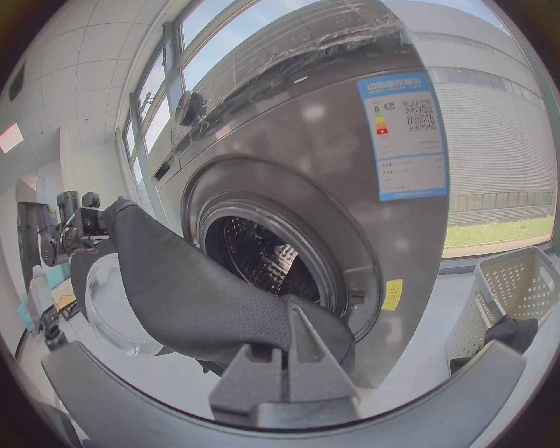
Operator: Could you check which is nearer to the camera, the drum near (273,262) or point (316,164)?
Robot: Point (316,164).
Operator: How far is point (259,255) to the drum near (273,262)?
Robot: Approximately 70 millimeters.
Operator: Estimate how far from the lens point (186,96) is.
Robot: Approximately 172 millimeters.
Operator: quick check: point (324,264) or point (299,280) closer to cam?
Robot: Point (324,264).
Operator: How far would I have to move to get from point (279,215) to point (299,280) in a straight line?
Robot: Approximately 387 millimeters.
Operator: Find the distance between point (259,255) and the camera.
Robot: Approximately 640 millimeters.
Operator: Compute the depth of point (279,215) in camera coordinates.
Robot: Approximately 199 millimeters.
